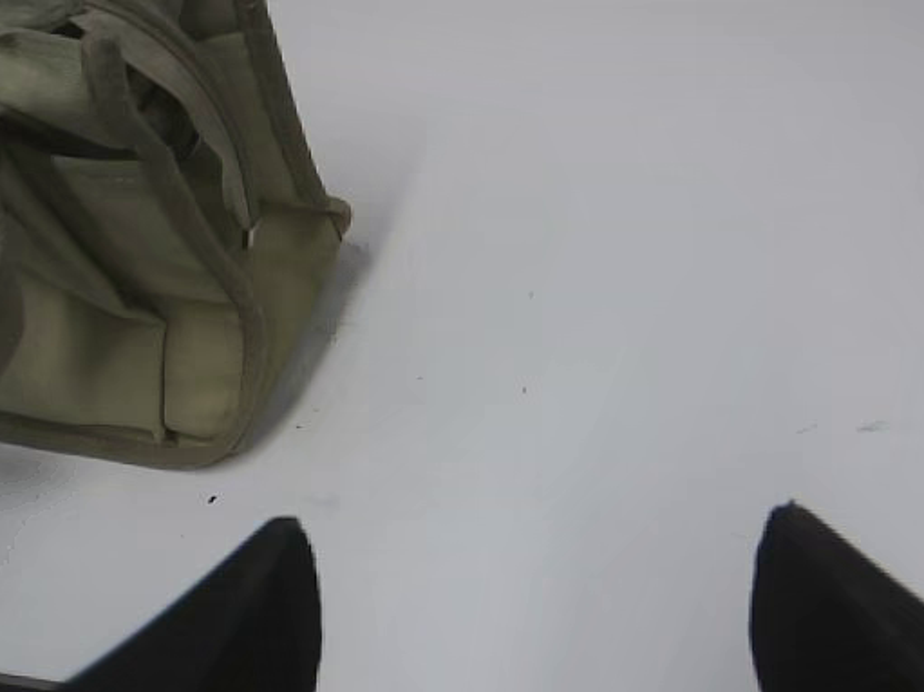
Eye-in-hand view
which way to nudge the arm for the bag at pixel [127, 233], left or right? Left, judging by the image.
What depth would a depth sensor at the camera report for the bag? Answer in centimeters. It's roughly 31.8 centimeters from the lens.
